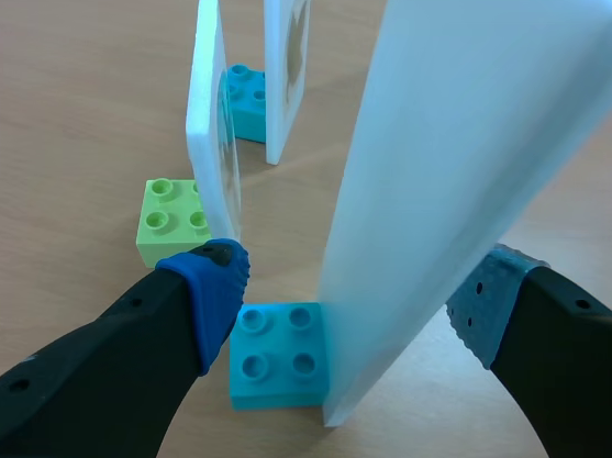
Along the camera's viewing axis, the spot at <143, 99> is 22.4 cm out.
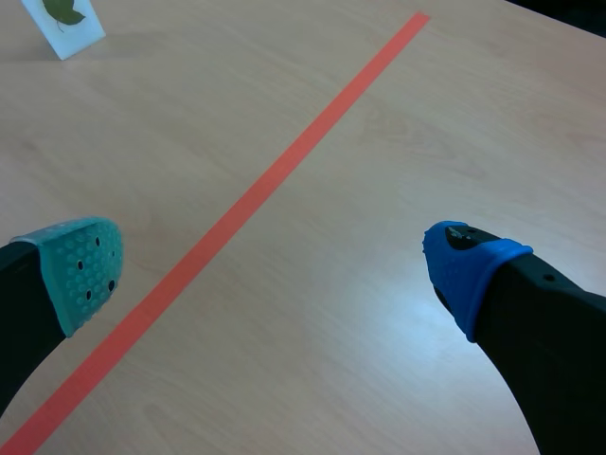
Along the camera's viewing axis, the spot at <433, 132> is 38.4 cm out.
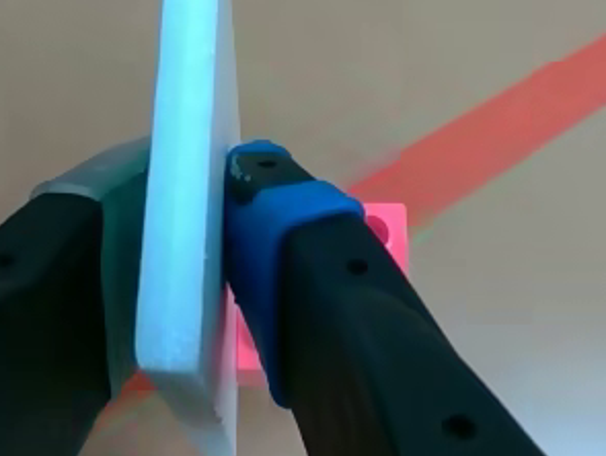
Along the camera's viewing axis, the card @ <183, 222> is 9.3 cm out.
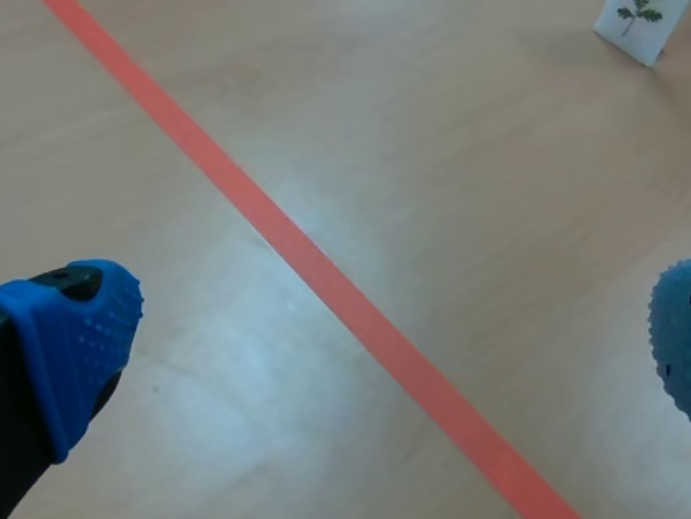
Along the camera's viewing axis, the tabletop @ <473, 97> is 42.1 cm out.
